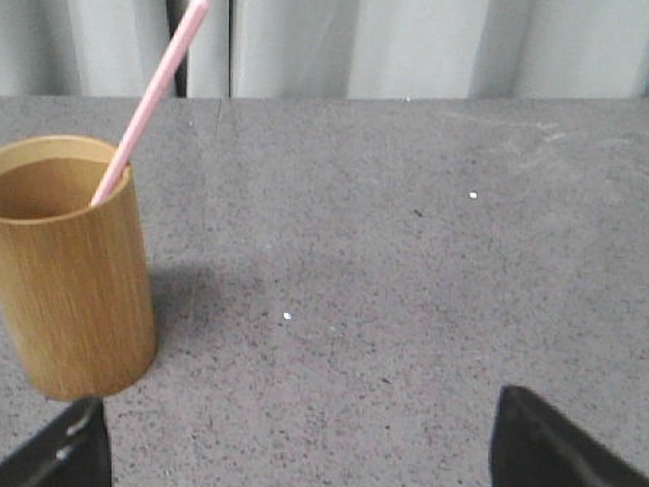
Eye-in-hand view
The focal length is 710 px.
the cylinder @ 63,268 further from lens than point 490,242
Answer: no
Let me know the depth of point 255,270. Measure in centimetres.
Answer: Roughly 50.2 centimetres from the viewpoint.
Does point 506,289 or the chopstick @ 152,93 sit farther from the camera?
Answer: I think point 506,289.
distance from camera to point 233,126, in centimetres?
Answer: Its depth is about 65.6 centimetres.
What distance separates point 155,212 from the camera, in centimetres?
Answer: I'd say 55.0 centimetres.
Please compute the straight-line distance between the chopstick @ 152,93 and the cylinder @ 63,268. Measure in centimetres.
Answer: 9.4 centimetres
